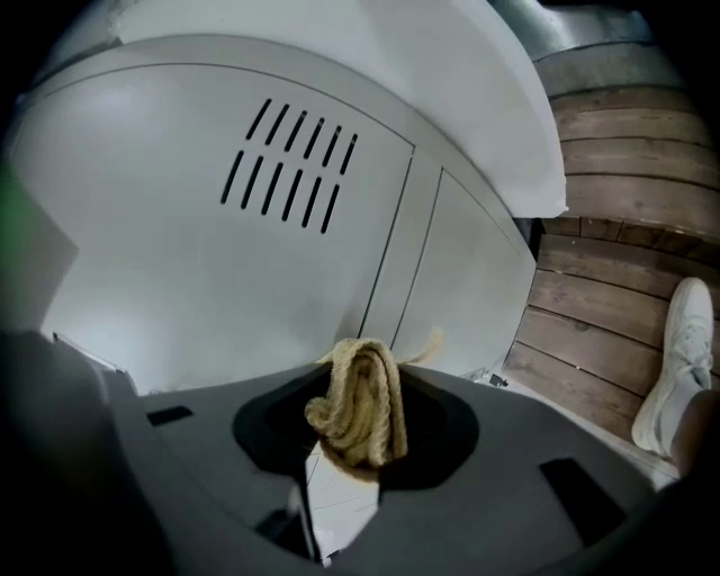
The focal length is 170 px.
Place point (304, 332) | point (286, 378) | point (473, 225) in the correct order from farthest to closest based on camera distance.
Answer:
point (473, 225) → point (304, 332) → point (286, 378)

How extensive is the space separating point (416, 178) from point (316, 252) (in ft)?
0.29

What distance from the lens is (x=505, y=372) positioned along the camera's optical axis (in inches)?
11.94

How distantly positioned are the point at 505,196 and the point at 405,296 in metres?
0.20

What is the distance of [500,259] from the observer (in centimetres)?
18.5

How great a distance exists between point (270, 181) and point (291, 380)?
10.1cm

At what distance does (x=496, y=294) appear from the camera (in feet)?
0.65

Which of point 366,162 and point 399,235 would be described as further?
point 399,235

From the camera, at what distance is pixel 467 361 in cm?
20.3

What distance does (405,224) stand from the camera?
112 mm

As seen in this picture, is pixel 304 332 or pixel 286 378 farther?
pixel 304 332

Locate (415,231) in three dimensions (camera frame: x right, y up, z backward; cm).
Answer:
(4.0, 3.9, -11.7)

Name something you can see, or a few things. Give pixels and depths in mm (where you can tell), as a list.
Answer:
- bunched yellow cloth [360, 403]
- white locker door [214, 259]: 70 mm

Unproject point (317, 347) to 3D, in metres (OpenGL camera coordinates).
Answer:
(-0.028, -0.041, -0.105)

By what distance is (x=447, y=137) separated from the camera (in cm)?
11.2

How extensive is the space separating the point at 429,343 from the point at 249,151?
19.7 cm

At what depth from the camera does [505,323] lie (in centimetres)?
24.5

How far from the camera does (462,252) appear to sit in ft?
0.48
